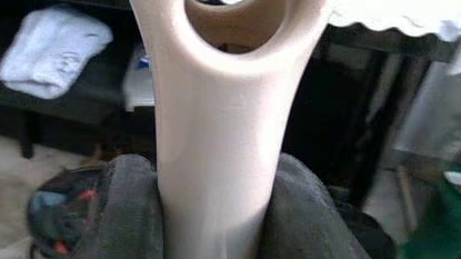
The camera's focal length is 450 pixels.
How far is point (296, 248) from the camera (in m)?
0.067
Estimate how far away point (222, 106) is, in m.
0.064
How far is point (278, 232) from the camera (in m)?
0.074
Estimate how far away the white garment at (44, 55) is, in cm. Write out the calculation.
Real size ~ 21.3 cm
Endpoints: (15, 89), (82, 13)
Apparent size = sqrt((82 - 15)**2 + (89 - 13)**2) = 101 px
Depth = focal length * real size / apparent size = 450 * 21.3 / 101 = 94.9 cm
